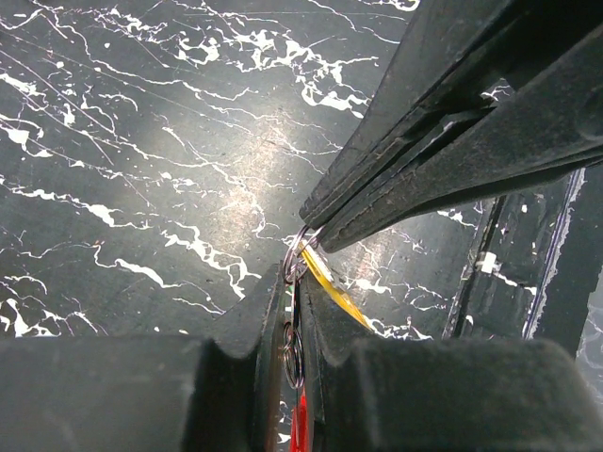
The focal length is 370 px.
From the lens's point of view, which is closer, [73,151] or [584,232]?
[73,151]

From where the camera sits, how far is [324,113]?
0.372 m

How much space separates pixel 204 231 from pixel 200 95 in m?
0.135

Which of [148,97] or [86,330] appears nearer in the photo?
[86,330]

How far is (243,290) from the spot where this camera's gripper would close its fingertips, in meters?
0.205

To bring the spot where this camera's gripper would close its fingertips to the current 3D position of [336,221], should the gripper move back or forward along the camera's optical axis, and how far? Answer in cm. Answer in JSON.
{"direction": "back", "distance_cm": 4.0}

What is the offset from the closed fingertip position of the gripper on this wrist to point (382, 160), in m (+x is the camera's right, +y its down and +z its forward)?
(0.024, -0.036, -0.058)

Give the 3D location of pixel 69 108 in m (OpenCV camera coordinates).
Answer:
(-0.217, -0.116, 0.352)

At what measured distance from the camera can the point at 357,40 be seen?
0.384 meters

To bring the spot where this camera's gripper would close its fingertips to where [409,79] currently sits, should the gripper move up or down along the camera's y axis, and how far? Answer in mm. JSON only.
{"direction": "up", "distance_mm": 51}

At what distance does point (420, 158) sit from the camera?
0.280ft

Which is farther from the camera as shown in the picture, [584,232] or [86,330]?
[584,232]

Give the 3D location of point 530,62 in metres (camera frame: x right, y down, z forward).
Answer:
(0.057, -0.040, 0.088)

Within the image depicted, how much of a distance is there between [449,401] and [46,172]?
1.324 ft

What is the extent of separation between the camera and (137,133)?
35.5cm

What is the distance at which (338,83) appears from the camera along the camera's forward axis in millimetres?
377

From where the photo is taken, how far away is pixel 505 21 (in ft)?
0.221

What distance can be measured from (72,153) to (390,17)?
0.352 m

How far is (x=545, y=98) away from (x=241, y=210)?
306mm

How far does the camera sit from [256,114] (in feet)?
1.202

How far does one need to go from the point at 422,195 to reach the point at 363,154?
0.018 m

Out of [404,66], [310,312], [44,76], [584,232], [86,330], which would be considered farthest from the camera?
[584,232]

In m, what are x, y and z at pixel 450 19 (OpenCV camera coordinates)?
(0.030, -0.040, 0.069)

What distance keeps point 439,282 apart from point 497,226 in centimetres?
8.7

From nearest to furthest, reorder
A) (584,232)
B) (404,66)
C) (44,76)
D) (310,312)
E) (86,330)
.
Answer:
(404,66), (310,312), (86,330), (44,76), (584,232)

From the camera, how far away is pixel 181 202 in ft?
1.148

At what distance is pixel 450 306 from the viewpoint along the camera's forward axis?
1.180 ft
